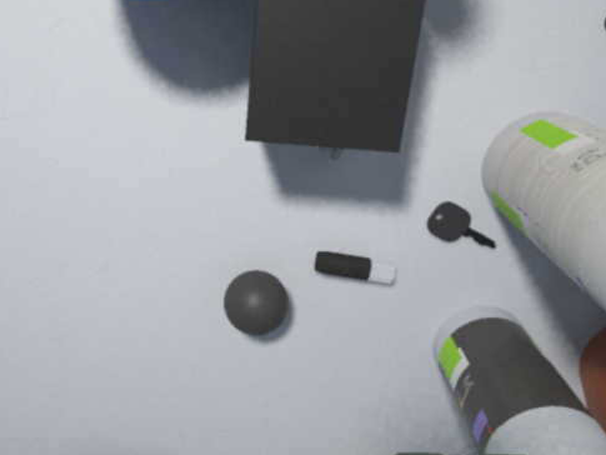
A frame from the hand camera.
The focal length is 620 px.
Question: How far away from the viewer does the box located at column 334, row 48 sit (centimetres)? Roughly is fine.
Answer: 26

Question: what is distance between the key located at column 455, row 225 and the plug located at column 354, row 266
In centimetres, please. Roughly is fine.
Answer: 7

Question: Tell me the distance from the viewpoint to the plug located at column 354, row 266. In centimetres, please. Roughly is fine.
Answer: 38

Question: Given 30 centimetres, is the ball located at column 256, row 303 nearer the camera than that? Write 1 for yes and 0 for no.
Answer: 0

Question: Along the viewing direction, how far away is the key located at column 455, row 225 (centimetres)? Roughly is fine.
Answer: 39

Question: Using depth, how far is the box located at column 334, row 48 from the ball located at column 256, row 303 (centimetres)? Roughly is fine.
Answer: 16

